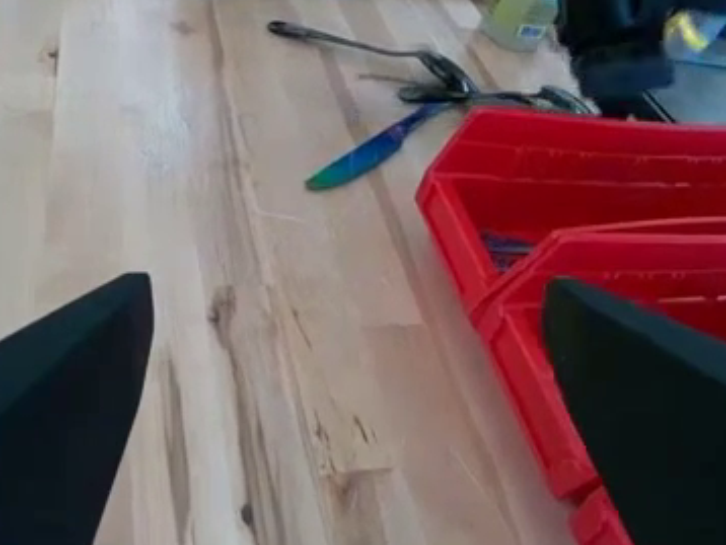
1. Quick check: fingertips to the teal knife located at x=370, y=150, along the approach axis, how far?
38.1 centimeters
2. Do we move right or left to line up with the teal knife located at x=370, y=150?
Right
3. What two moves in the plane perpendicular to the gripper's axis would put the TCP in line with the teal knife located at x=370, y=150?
Right 4.8 centimeters, then down 9.2 centimeters
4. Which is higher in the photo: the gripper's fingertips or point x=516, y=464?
The gripper's fingertips
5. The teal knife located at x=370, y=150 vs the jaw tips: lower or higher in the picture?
Higher
